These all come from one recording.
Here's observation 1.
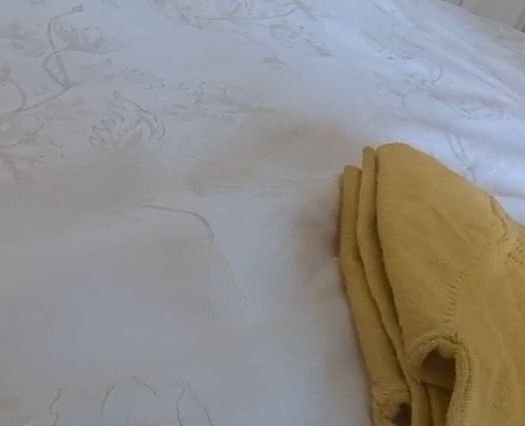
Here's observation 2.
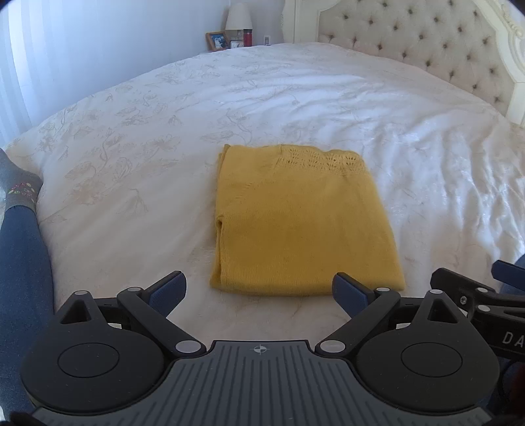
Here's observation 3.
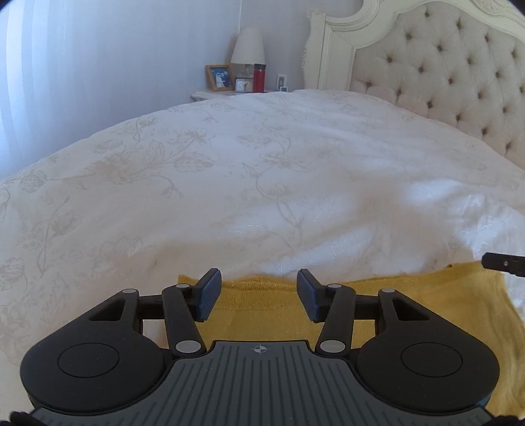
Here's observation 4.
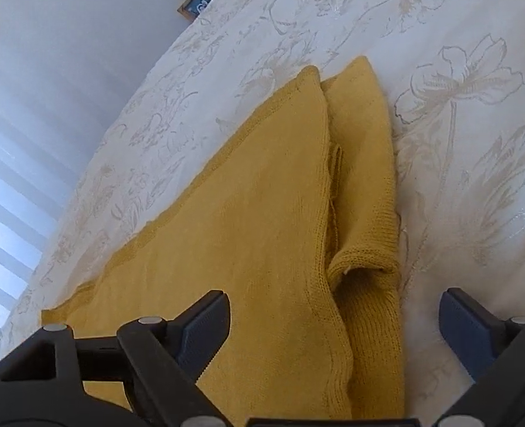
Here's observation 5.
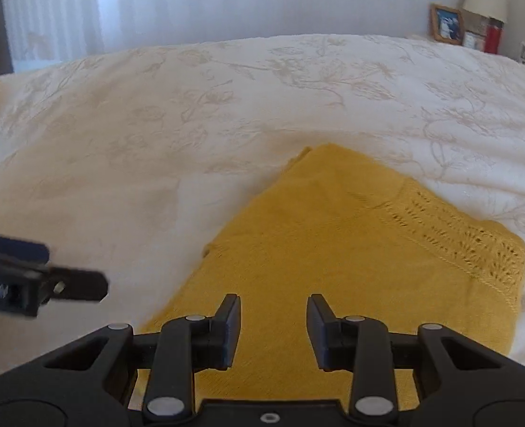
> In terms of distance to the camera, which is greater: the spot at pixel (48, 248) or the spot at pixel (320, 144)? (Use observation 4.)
the spot at pixel (48, 248)
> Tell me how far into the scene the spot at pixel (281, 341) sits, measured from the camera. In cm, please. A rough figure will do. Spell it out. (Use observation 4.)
seventeen centimetres
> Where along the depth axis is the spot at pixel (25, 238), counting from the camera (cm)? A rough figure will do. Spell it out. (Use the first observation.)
twenty-one centimetres
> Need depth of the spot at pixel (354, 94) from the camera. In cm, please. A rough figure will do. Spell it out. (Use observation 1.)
forty-five centimetres
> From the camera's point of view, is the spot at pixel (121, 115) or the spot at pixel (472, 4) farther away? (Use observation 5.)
the spot at pixel (472, 4)
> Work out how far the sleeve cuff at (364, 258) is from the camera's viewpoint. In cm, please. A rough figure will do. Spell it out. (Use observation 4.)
fifteen centimetres
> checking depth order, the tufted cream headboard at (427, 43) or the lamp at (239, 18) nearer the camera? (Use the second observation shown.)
the tufted cream headboard
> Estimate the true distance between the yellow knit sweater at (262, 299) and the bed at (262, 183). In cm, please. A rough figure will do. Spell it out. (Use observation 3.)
eighteen centimetres
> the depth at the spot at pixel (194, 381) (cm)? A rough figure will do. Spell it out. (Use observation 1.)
eighteen centimetres
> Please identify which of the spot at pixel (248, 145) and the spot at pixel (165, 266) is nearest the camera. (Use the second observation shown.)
the spot at pixel (165, 266)
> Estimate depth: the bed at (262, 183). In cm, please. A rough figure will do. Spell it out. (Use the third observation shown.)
thirty-three centimetres
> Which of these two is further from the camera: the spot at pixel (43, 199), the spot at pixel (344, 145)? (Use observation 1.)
the spot at pixel (344, 145)
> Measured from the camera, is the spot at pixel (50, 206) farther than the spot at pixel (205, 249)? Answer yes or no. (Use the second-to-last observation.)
yes
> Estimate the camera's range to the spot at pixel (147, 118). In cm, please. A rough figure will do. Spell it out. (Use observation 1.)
thirty-one centimetres
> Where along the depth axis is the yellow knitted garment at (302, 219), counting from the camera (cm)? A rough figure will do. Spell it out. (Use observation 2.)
twenty-four centimetres
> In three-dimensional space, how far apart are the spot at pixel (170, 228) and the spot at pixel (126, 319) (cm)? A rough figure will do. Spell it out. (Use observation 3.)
nineteen centimetres
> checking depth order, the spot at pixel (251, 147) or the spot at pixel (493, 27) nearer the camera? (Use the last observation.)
the spot at pixel (251, 147)
